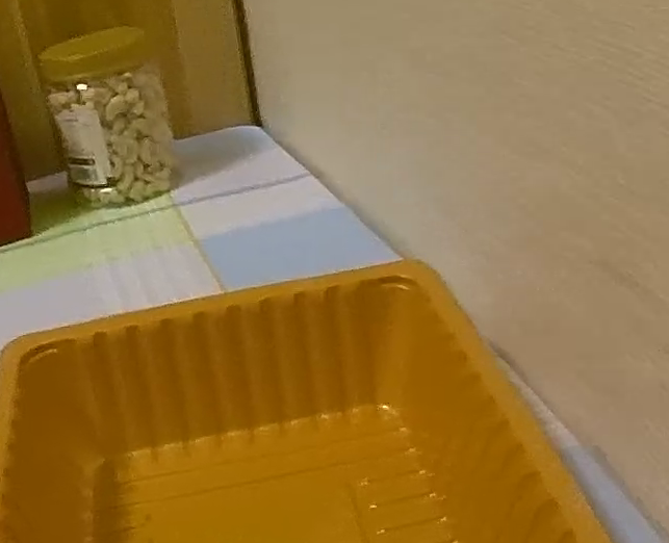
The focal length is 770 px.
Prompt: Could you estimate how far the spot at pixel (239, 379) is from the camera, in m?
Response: about 0.370 m

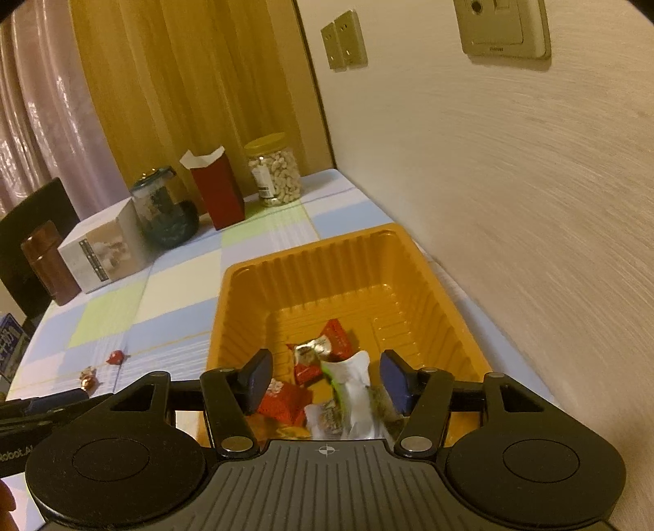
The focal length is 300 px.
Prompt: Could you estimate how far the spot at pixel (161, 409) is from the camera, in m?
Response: about 0.065 m

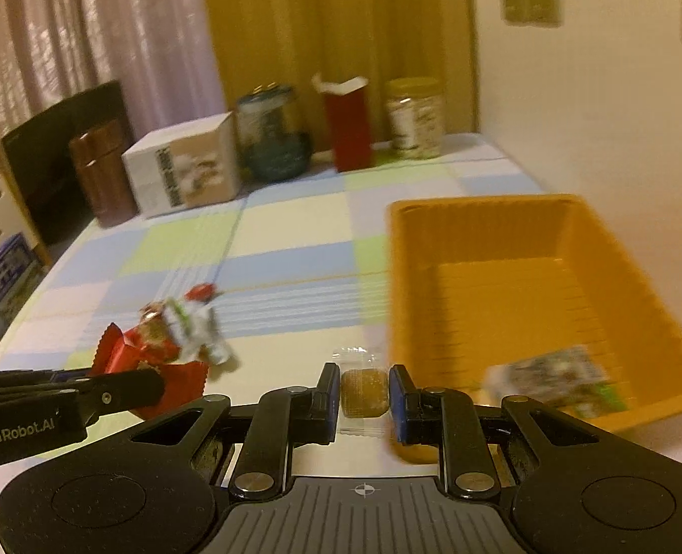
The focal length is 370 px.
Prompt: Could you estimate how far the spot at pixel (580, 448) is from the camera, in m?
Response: about 0.058 m

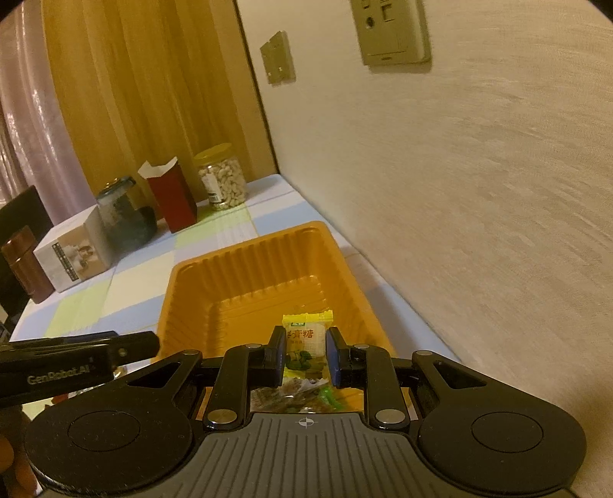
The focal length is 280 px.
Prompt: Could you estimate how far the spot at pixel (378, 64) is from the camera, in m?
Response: about 0.186 m

